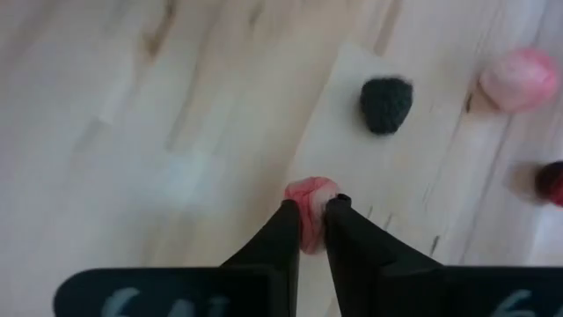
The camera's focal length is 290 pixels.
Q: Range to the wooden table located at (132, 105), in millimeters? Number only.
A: 132
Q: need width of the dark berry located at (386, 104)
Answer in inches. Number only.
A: 0.9
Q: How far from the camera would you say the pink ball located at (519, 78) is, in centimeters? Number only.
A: 13.6
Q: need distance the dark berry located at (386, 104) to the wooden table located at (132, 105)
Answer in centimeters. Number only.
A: 11.8
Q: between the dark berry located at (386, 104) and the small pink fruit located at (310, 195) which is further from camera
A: dark berry
